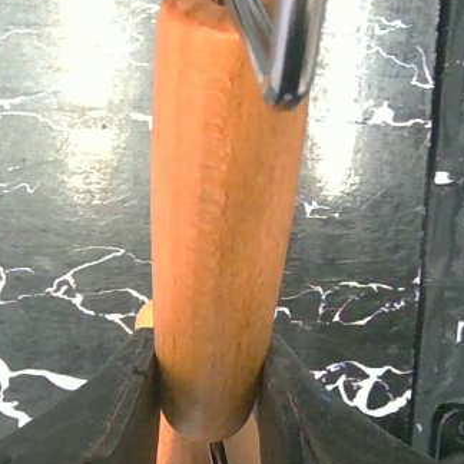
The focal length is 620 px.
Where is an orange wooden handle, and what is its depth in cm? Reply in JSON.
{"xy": [226, 139], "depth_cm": 8.1}
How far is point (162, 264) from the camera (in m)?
0.102
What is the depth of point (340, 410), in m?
0.095
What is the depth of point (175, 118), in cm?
8.3
